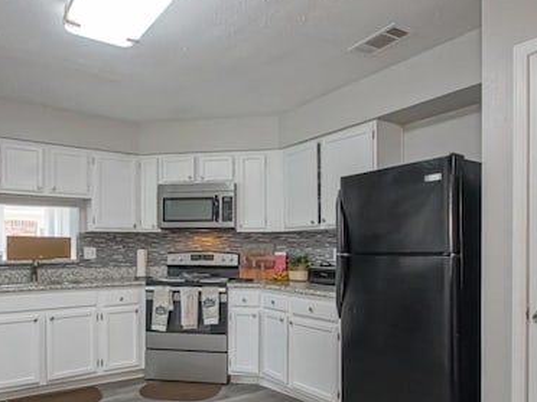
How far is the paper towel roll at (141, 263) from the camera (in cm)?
448.8
